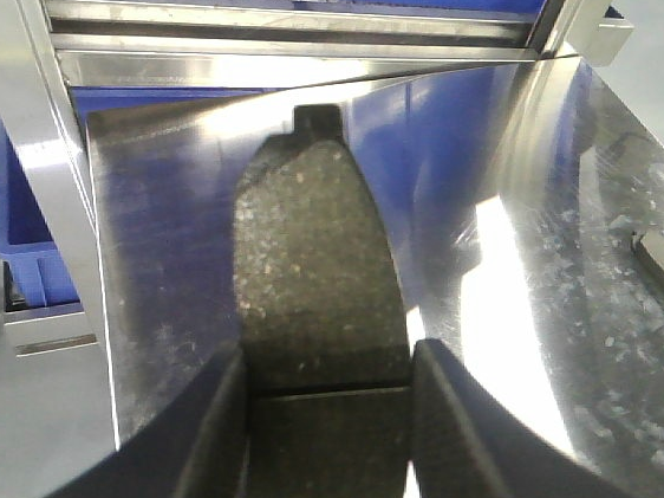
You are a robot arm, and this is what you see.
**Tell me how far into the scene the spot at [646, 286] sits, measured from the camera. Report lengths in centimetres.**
53.2 centimetres, roughly.

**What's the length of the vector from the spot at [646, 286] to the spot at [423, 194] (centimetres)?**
The distance is about 21.7 centimetres.

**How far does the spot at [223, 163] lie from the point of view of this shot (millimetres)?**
The spot at [223, 163] sits about 566 millimetres away.

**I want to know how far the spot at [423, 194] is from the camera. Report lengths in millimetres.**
Depth: 572 millimetres.

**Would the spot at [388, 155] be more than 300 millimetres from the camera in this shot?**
Yes

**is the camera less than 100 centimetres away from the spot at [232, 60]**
Yes

